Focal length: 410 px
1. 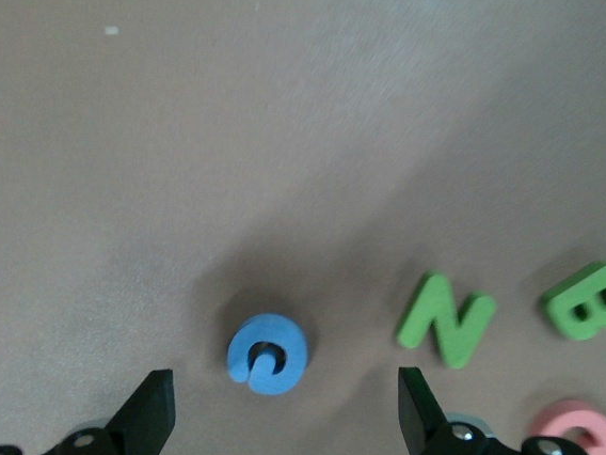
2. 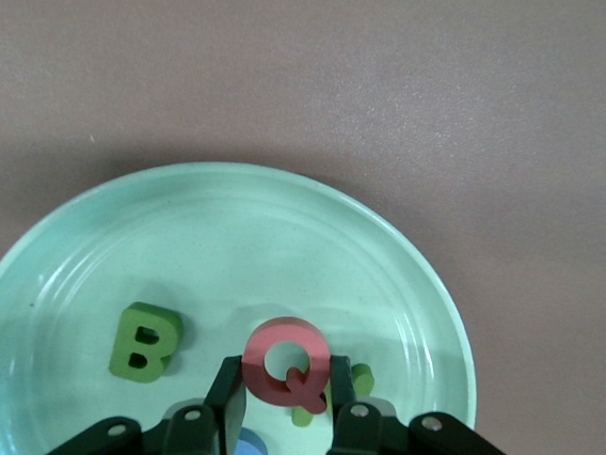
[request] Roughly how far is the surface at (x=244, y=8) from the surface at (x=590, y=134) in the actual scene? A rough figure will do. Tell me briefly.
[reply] Looks like 15 centimeters.
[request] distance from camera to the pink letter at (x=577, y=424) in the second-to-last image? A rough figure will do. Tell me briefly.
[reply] It's about 17 centimeters away.
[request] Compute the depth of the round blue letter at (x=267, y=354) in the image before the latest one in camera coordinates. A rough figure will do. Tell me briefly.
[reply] 17 centimeters, roughly.
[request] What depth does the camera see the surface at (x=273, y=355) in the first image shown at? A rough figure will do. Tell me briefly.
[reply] Somewhere near 17 centimeters.
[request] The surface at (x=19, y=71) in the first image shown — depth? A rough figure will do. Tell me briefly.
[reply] It's about 16 centimeters away.
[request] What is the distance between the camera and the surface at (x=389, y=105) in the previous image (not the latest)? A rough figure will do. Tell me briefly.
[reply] The surface at (x=389, y=105) in the previous image (not the latest) sits about 16 centimeters away.
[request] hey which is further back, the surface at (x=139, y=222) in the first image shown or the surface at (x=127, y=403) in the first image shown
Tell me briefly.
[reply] The surface at (x=139, y=222) in the first image shown lies farther out.
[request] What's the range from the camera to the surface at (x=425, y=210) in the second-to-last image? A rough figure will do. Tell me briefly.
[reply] 16 centimeters from the camera.
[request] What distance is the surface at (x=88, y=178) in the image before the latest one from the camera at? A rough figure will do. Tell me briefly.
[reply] 17 centimeters, roughly.
